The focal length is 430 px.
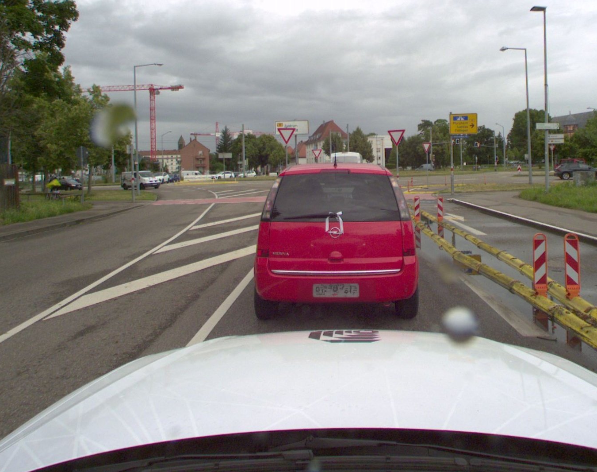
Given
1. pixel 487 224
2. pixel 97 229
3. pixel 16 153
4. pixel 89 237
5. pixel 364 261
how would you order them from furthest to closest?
pixel 16 153
pixel 97 229
pixel 89 237
pixel 487 224
pixel 364 261

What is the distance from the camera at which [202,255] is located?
8.35m

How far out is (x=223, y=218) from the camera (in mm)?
14473

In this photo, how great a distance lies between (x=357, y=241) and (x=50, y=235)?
11.8 m

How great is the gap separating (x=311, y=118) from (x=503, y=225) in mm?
14269

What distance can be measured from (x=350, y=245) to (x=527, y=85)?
2999cm

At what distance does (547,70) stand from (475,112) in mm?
5317

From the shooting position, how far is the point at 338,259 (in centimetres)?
408

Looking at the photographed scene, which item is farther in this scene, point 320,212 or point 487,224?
point 487,224

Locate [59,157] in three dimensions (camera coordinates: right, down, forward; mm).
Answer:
(-22113, -7466, 41894)

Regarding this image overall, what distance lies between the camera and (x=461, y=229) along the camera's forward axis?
9845 millimetres

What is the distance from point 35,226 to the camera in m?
14.6

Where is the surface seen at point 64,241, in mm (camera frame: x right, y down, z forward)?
(-5710, 62, 11409)

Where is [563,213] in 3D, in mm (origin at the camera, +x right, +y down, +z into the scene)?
(7821, -647, 11964)

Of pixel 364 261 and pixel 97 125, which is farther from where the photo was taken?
pixel 97 125

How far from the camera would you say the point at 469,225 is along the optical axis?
1117 cm

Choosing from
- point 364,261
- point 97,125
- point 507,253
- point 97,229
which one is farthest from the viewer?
point 97,125

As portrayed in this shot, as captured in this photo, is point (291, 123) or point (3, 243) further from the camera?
point (291, 123)

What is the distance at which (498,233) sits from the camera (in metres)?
9.67

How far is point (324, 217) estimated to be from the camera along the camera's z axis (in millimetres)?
4072

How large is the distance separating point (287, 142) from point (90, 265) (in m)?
12.1

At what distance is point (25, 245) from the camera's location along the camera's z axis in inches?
447

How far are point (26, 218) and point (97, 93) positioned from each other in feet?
74.3
